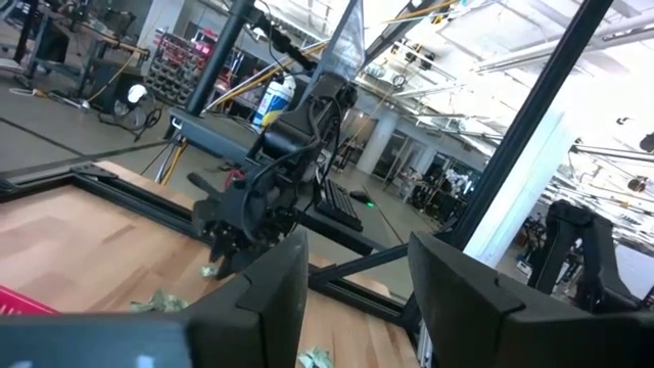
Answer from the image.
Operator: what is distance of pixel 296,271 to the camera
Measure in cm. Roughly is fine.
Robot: Around 8 centimetres.
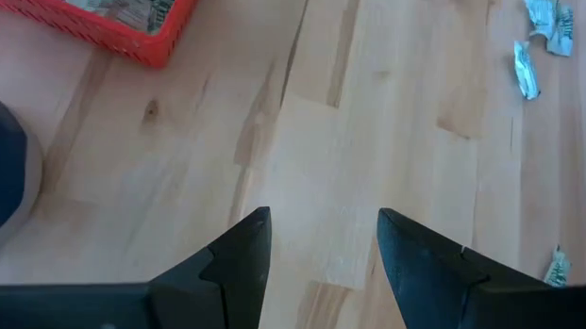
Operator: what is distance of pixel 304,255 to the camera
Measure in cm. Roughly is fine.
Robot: Around 21 centimetres.
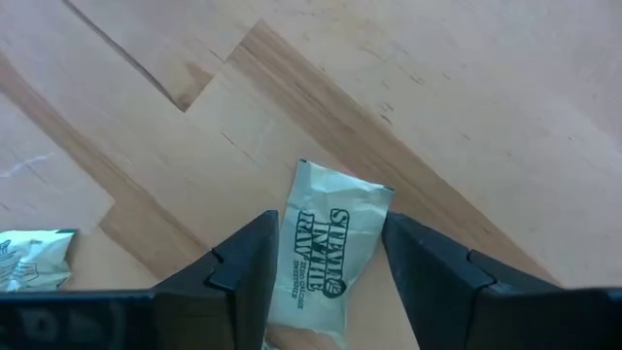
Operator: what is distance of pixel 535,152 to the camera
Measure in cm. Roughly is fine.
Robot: Around 10 centimetres.
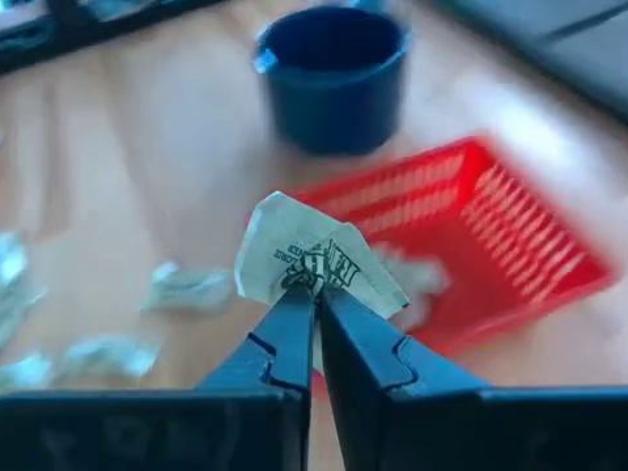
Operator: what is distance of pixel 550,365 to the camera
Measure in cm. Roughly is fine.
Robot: Around 24 centimetres.
